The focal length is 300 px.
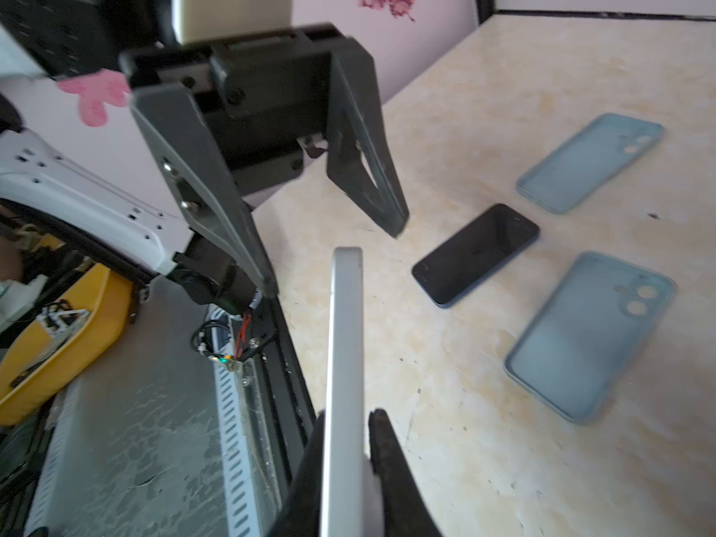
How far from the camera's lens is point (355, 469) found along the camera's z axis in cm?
5.6

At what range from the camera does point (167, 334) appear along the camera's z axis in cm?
57.5

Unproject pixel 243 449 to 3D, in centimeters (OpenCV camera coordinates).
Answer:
(-14.0, 20.5, 37.4)

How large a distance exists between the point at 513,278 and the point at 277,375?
318 millimetres

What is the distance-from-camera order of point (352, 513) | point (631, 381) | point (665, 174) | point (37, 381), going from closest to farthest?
point (352, 513)
point (631, 381)
point (665, 174)
point (37, 381)

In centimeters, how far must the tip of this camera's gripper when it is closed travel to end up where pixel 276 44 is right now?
15.1

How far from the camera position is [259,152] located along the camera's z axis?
0.530 feet

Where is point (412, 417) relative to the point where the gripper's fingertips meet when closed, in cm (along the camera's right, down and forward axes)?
(5.8, 9.4, 21.6)

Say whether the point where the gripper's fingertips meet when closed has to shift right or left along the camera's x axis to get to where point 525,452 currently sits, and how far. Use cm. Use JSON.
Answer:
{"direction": "right", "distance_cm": 14.2}

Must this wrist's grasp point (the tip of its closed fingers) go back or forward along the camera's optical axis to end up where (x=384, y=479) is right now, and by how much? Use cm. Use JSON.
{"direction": "back", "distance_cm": 2.9}

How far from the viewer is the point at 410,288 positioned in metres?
0.39

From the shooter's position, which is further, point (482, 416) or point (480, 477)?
point (482, 416)

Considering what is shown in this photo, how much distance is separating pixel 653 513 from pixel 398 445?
0.852 ft

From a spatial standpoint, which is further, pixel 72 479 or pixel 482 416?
pixel 72 479

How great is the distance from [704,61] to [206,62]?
0.58 m

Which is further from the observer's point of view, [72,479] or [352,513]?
[72,479]

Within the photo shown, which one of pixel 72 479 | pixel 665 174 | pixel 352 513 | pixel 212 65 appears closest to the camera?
pixel 352 513

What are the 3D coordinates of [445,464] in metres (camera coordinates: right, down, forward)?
(0.079, 0.164, 0.281)

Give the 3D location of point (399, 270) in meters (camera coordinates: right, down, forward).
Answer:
(0.056, 0.001, 0.416)

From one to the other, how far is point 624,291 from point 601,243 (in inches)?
2.18

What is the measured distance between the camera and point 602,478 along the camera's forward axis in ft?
0.77

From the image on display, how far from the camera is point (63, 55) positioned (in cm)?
18.0

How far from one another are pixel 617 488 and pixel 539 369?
0.09 m

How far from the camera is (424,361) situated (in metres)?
0.34

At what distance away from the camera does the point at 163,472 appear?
0.41 metres

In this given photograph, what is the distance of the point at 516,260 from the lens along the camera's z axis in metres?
0.35

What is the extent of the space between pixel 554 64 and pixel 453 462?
0.58 meters
